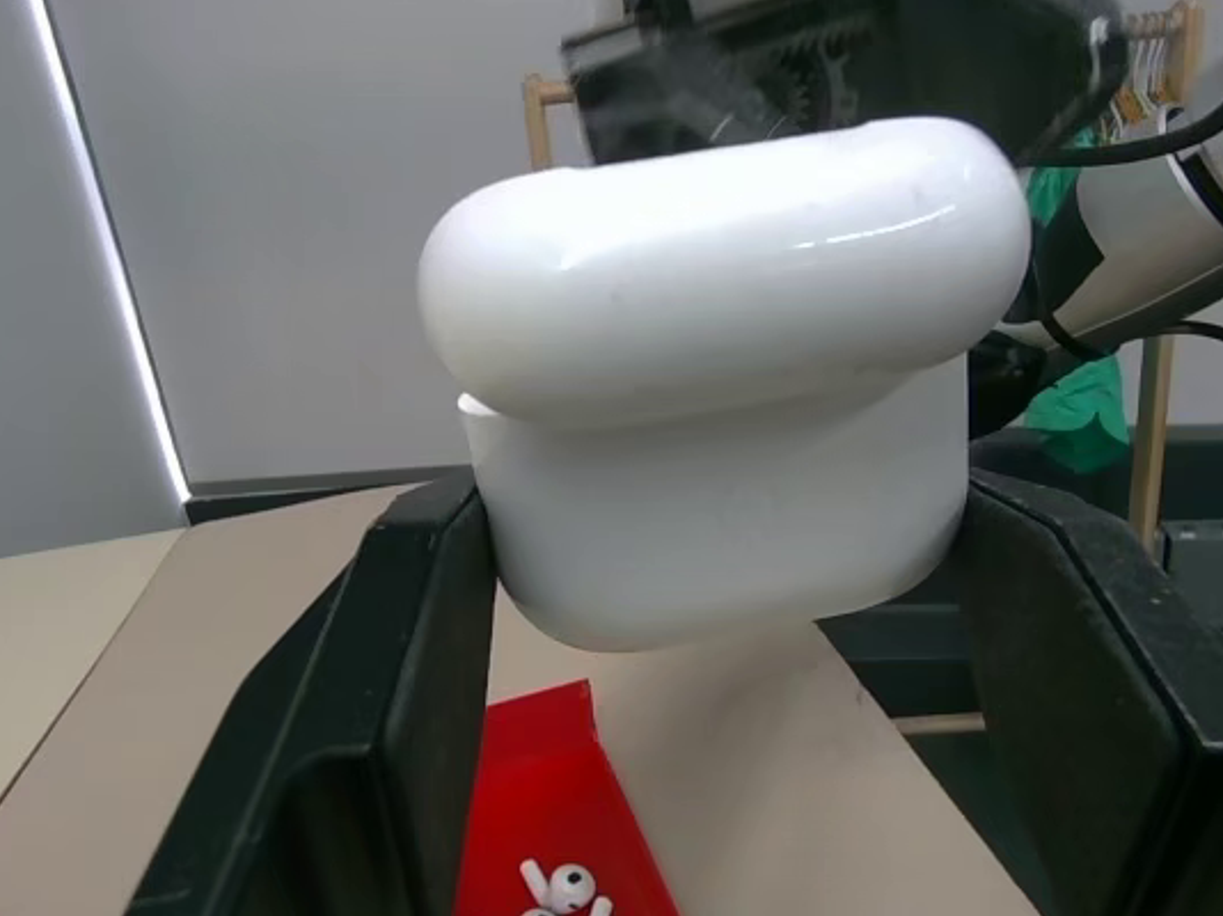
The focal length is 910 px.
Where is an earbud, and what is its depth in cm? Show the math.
Position in the image: (566, 894)
Edge pixels: (528, 885), (594, 892)
Span in pixels = sqrt((594 - 528)**2 + (892 - 885)**2) = 66 px
Physical span ~ 2.3 cm
Depth = focal length * physical span / span in pixels = 910 * 2.3 / 66 = 31.7 cm
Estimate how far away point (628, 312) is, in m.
0.070
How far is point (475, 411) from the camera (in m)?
0.088
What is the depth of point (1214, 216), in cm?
29.5
